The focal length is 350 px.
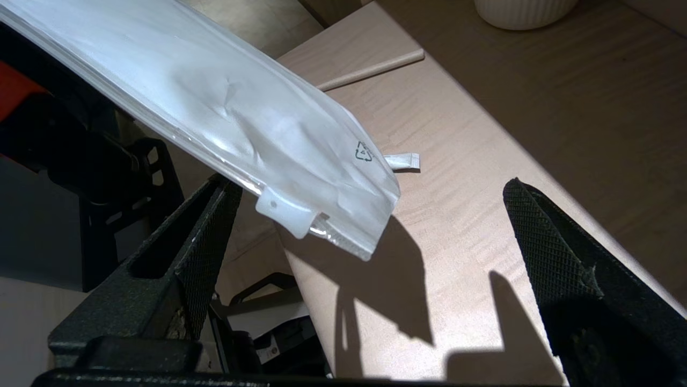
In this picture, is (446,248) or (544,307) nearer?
(544,307)

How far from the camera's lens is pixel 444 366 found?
0.729 ft

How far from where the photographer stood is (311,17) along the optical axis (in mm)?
1623

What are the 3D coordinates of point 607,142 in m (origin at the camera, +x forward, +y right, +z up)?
(0.257, 0.196, 0.039)

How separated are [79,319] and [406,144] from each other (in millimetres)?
269

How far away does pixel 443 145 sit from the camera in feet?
0.962

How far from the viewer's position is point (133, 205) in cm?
51.3

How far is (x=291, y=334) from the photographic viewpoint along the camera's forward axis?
2.695 feet

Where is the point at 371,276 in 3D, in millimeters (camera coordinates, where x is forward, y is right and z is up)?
(264, 20, -62)

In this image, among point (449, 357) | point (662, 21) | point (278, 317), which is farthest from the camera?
point (278, 317)

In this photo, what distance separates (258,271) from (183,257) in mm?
1114

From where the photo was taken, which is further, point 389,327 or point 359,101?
point 359,101

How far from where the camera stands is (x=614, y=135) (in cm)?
25.8

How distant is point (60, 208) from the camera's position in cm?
52.8

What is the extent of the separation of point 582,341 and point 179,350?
0.281 ft

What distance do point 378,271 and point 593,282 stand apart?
7.63 inches

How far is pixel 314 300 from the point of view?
27.3 cm

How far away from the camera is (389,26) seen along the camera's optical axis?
0.371 metres

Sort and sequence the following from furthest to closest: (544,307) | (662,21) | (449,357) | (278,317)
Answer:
(278,317) > (662,21) > (449,357) > (544,307)

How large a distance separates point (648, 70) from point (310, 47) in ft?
1.025

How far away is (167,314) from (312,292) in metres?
0.210

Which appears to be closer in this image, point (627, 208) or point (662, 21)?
point (627, 208)

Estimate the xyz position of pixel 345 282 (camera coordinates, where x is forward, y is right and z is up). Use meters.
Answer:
(0.268, 0.000, -0.068)
